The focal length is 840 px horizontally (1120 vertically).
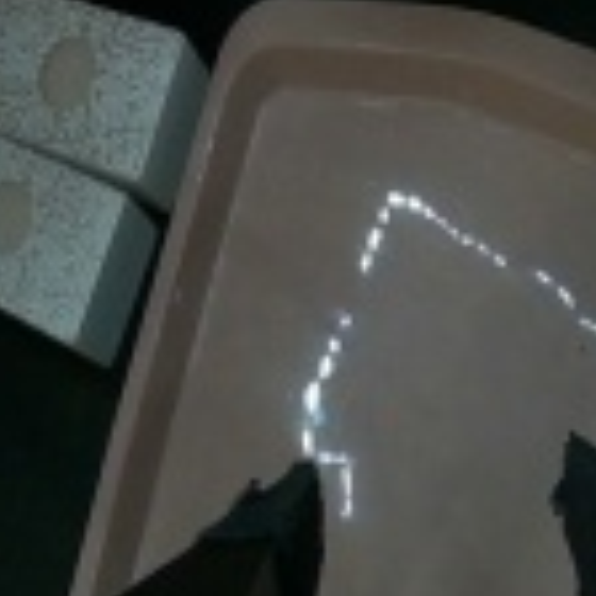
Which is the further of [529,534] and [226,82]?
[226,82]

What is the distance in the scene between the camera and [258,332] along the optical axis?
0.799 ft

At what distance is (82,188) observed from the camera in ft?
0.83

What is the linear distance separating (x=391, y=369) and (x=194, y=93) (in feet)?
0.29

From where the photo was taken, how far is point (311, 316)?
0.24 m

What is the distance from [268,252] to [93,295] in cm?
5.0

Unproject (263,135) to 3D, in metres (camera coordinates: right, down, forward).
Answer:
(-0.010, -0.036, 0.259)

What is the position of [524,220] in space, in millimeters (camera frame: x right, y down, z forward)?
(62, -16, 225)

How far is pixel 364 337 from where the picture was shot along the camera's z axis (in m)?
0.23

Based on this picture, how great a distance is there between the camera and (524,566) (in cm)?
20.2

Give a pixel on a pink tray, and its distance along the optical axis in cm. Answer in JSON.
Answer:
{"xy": [412, 353], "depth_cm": 22.6}

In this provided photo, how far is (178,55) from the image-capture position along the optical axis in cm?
25.1

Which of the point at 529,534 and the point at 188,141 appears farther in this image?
the point at 188,141

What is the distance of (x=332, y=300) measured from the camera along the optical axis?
23.9 cm

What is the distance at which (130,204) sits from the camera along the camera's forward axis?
0.25 m

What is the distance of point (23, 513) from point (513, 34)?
0.17 meters

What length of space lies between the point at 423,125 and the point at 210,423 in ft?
0.29
